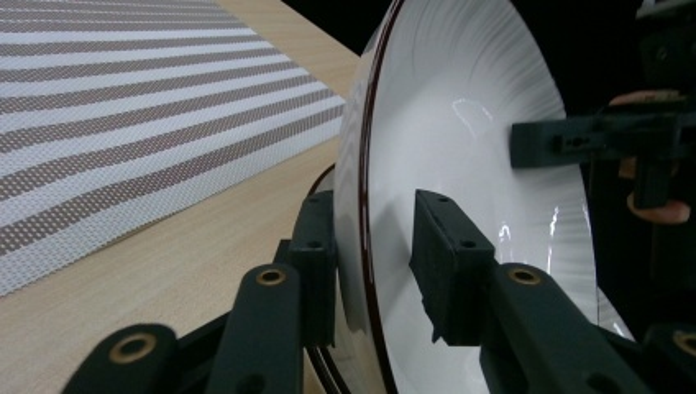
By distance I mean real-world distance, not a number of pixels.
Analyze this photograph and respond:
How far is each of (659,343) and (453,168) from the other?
0.385ft

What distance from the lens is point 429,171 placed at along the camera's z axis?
0.515 ft

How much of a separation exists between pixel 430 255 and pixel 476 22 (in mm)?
121

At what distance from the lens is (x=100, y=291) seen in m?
0.128

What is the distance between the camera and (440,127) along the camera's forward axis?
0.538 ft

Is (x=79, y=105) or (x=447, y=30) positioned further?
(x=79, y=105)

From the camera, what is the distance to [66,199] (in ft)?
0.477

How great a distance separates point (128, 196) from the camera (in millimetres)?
159

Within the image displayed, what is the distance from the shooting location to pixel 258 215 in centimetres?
18.6

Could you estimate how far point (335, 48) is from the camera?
41.1 centimetres

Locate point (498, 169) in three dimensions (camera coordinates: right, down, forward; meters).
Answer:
(0.080, -0.015, 0.190)

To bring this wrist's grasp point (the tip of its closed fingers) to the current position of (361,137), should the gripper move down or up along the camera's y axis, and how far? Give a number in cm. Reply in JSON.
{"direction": "up", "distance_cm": 2.0}

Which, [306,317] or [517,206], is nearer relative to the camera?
[306,317]

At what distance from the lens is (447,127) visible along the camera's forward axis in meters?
0.167

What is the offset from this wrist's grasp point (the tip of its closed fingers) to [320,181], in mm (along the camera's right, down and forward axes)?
(-27, -18, 114)

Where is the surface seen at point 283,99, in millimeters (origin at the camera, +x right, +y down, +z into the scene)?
(-51, -76, 277)

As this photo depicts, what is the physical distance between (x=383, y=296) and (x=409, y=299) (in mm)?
17

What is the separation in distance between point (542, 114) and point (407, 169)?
106mm

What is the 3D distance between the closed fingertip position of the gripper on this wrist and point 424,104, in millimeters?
65

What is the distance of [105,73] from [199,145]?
7.4 cm

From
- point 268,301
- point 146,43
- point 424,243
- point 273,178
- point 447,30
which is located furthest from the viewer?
point 146,43

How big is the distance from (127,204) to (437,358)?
14.1cm

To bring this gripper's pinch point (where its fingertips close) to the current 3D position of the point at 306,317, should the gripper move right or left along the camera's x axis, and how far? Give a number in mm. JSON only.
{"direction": "left", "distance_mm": 19}

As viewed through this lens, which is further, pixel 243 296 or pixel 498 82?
pixel 498 82

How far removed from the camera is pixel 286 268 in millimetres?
71

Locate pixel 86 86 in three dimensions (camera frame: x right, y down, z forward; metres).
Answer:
(-0.144, -0.061, 0.195)

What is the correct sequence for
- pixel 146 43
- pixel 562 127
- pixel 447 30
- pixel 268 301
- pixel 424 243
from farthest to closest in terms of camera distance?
pixel 146 43
pixel 562 127
pixel 447 30
pixel 424 243
pixel 268 301
